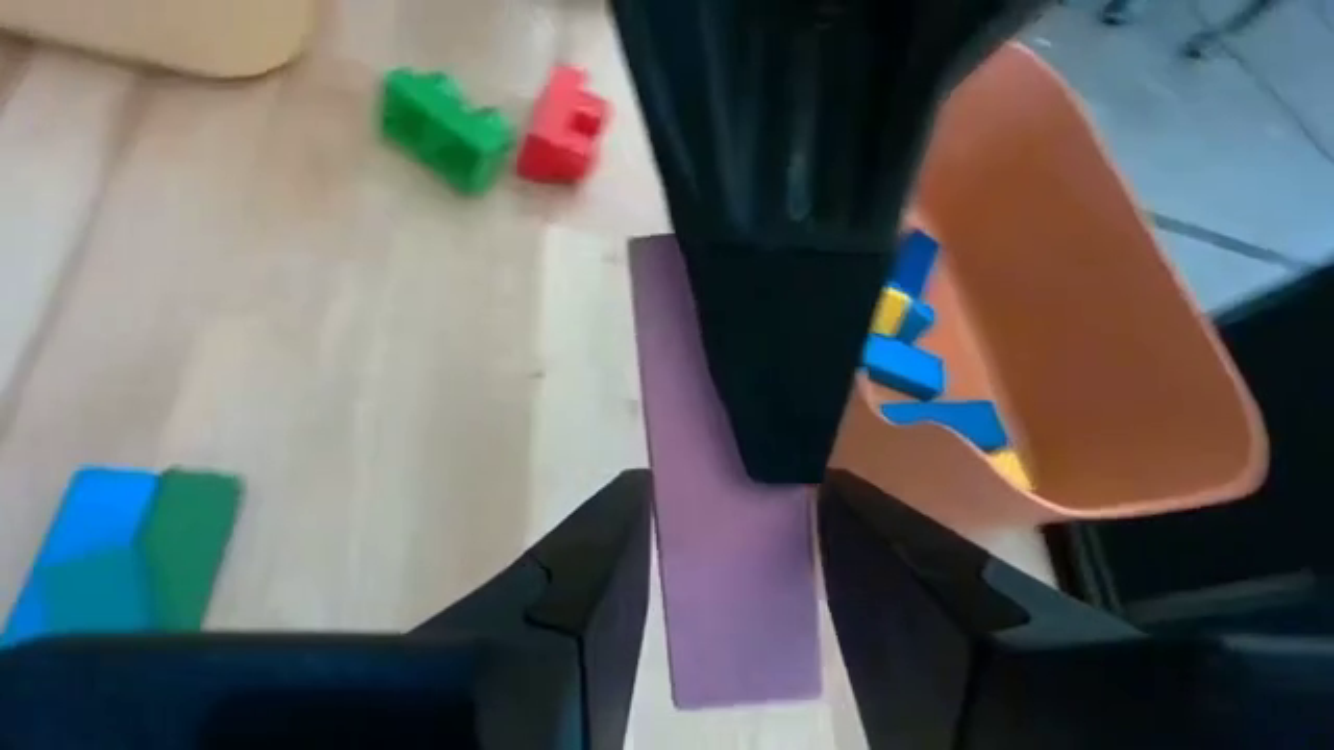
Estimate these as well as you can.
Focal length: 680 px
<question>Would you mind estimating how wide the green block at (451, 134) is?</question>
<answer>about 0.041 m</answer>
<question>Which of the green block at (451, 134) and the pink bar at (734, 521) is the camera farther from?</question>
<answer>the green block</answer>
